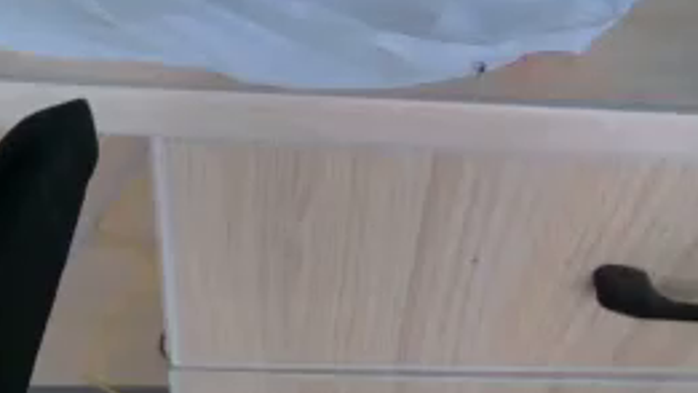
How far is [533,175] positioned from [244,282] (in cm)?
12.5

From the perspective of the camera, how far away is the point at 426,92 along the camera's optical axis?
28.6 cm

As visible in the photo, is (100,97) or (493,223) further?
(493,223)

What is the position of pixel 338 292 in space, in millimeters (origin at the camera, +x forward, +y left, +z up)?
(363, 3, -39)

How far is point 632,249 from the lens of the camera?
13.51 inches

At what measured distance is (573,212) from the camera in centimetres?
32.8

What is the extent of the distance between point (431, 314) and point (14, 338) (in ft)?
0.931

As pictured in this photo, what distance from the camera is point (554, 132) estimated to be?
0.958 ft

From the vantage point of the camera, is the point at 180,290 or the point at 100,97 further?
the point at 180,290

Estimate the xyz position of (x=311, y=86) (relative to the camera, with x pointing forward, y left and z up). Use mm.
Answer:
(277, 11, 35)

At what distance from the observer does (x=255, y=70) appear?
27.1 cm

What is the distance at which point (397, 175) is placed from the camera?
1.035 feet

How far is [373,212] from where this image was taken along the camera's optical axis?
329 millimetres

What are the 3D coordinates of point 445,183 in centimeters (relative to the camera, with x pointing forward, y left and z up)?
(31.9, -3.6, 0.5)

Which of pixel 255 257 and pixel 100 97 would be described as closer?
pixel 100 97

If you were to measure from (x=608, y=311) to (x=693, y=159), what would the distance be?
9.6cm

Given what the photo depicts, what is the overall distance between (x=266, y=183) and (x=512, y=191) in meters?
0.090

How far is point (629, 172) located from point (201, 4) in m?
0.163

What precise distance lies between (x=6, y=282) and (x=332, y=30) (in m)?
0.170

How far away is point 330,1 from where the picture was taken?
0.781 feet

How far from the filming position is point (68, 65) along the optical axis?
283mm
